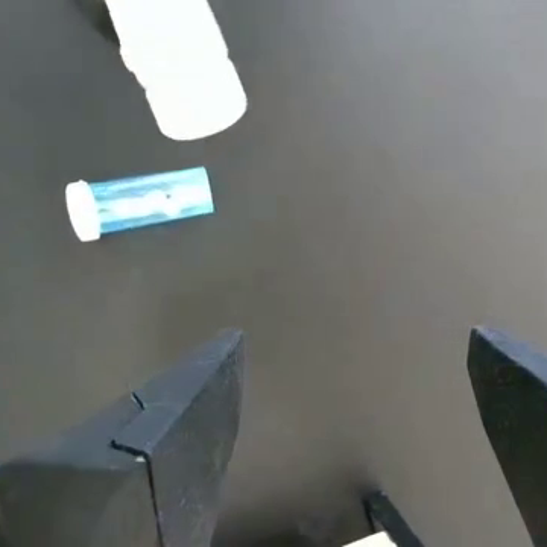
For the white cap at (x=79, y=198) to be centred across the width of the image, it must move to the right.
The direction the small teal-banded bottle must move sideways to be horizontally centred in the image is right.
